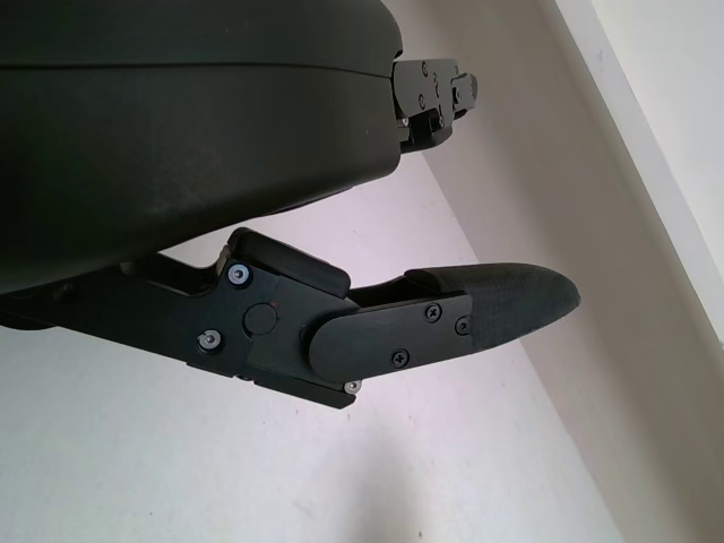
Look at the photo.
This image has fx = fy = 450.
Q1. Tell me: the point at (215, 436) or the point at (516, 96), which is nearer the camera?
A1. The point at (215, 436) is closer.

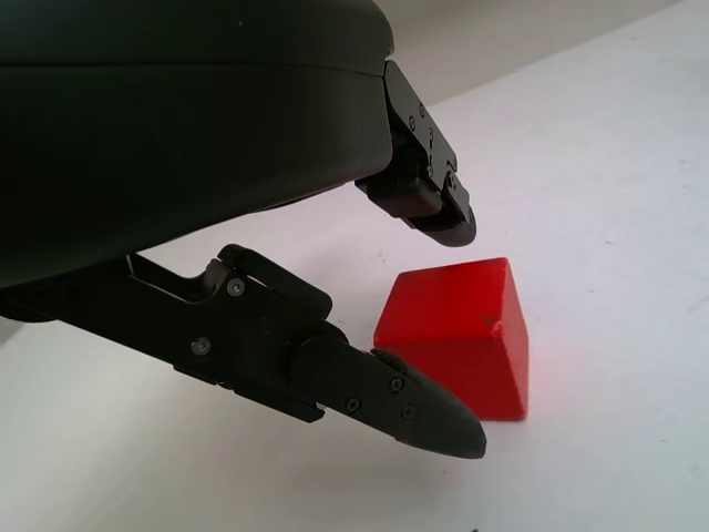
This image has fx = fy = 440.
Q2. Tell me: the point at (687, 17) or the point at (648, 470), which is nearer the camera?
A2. The point at (648, 470) is closer.

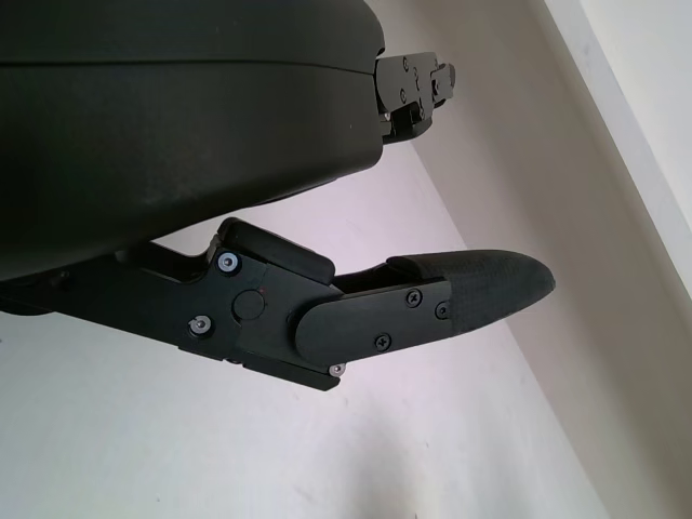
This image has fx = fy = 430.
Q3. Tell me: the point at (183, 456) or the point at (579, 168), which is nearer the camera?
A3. The point at (183, 456) is closer.

